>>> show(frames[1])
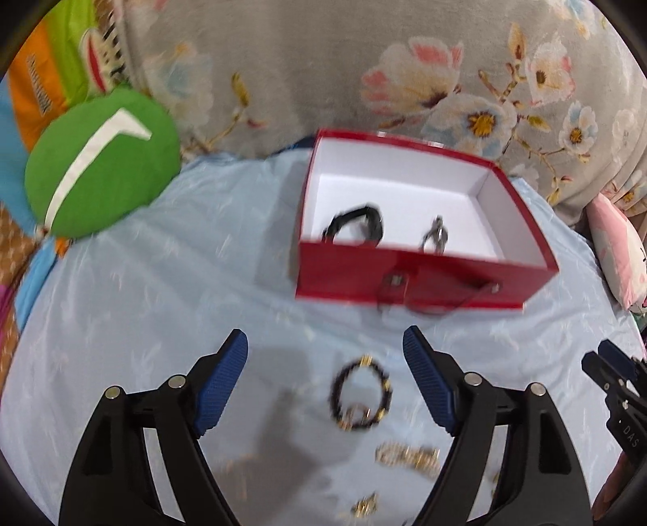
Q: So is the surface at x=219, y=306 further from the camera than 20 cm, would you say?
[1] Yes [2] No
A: 1
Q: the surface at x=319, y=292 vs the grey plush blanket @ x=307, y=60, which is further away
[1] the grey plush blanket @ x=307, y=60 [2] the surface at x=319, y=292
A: 1
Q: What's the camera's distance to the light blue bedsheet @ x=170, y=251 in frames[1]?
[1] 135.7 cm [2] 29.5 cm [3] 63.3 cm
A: 2
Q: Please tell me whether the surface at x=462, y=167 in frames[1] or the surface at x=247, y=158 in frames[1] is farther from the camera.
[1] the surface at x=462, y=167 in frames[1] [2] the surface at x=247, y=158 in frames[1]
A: 2
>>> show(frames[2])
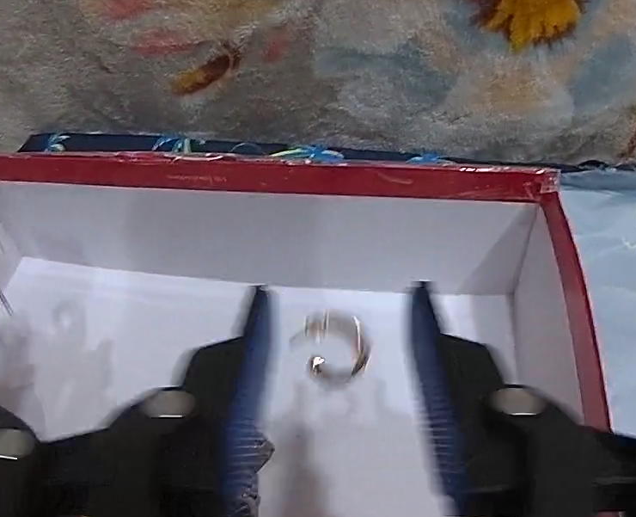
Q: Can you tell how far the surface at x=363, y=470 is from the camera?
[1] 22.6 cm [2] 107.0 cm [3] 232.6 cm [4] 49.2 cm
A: 1
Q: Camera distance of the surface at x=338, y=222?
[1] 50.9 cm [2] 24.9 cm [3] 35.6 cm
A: 2
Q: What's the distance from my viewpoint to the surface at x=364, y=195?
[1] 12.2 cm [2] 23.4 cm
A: 2
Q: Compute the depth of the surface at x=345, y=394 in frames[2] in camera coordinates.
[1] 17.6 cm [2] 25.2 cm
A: 2
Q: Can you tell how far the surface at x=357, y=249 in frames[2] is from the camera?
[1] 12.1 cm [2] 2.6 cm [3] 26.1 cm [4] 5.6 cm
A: 3
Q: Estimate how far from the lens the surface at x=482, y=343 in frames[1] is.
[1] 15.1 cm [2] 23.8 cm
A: 2
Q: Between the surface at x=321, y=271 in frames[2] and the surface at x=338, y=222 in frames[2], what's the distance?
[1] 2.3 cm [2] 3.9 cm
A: 2
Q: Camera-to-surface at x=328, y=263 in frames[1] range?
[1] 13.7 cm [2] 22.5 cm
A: 2
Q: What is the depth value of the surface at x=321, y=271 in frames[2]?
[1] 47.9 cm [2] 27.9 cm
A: 2
